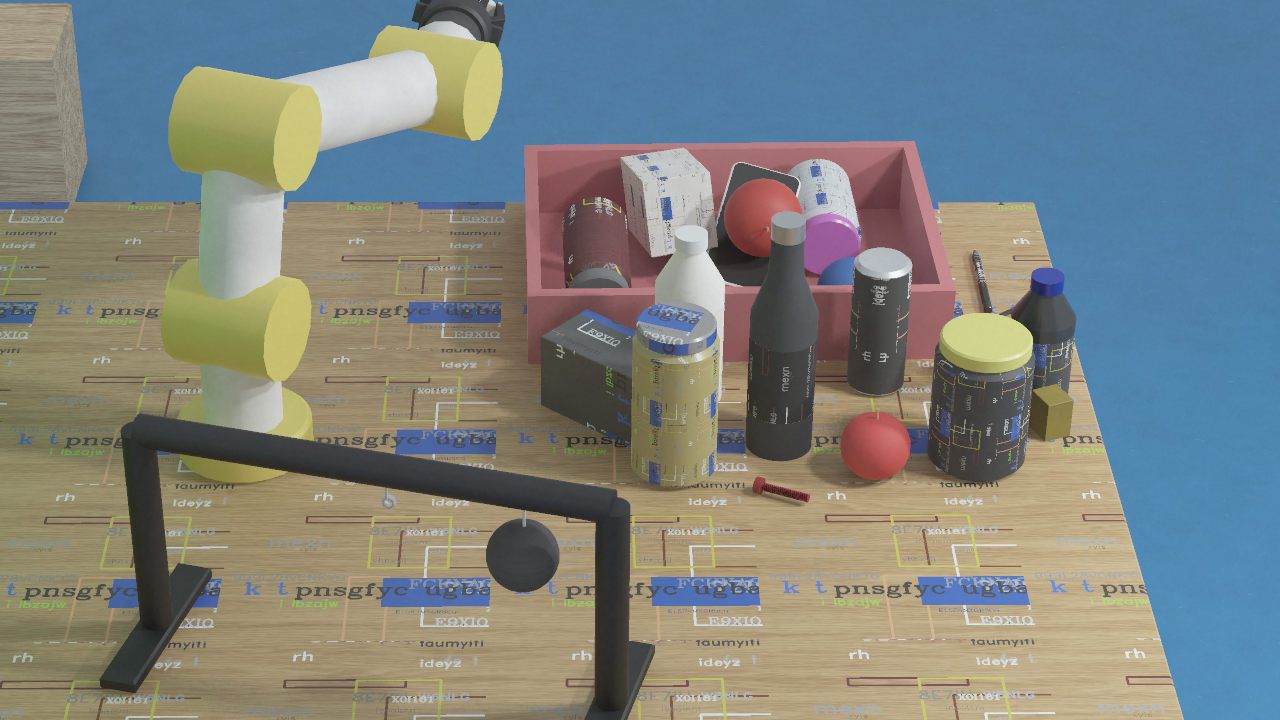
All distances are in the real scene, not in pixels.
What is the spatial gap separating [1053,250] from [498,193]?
85.2cm

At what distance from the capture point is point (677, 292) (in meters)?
2.504

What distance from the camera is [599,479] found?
2.473 meters

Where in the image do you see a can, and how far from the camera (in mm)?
(879,321), 2543 mm

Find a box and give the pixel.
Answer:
[667, 198]

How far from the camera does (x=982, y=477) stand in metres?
2.467

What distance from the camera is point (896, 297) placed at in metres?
2.533

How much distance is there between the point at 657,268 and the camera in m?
2.781

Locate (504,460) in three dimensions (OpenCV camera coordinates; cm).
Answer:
(-12.1, 9.0, 249.6)

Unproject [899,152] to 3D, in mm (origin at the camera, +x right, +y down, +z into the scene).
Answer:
(265, -212, 2855)

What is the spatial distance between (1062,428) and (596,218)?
48.8 cm

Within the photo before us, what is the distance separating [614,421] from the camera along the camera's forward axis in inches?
98.98

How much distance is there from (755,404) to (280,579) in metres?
0.451

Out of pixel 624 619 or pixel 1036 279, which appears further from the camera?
pixel 1036 279

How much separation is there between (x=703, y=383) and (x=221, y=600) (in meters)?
0.449

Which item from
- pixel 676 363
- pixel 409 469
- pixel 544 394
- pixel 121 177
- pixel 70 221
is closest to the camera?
pixel 409 469

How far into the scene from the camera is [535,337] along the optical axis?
8.583ft

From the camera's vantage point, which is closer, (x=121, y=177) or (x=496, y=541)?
(x=496, y=541)

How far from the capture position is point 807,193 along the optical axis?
2.778 metres
